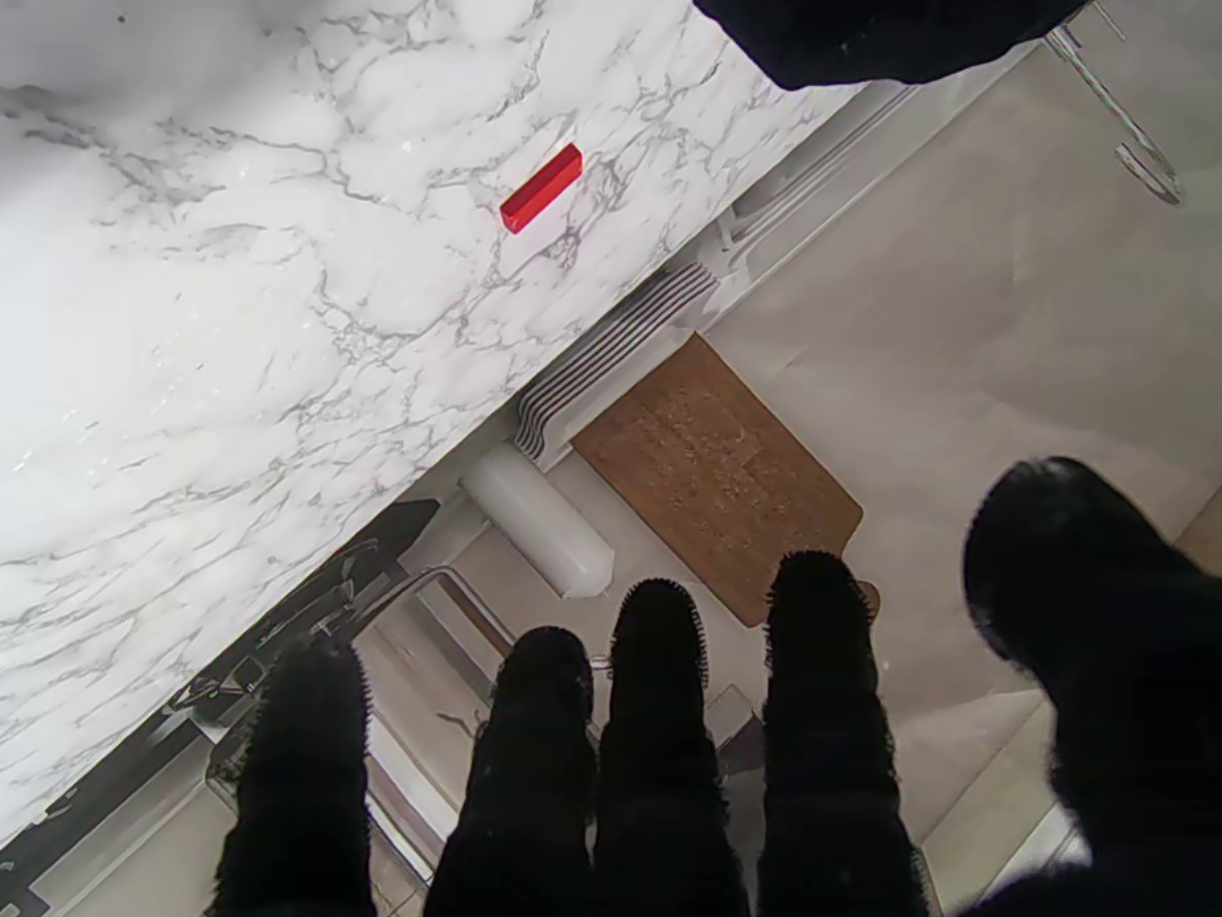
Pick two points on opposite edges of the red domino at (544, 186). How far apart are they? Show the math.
Actual span ≈ 4.7 cm
Endpoints: (504, 223), (580, 154)
Apparent span = √((580 - 504)² + (223 - 154)²) = 103 px
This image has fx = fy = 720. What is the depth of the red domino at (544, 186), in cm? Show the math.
Depth = focal length · actual span / apparent span = 720 · 4.7 / 103 = 32.9 cm
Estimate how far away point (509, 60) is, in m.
0.235
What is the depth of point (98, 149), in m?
0.148
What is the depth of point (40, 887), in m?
0.555
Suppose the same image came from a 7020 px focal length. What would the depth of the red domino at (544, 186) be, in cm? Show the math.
Depth = focal length · actual span / apparent span = 7020 · 4.7 / 103 = 320.3 cm
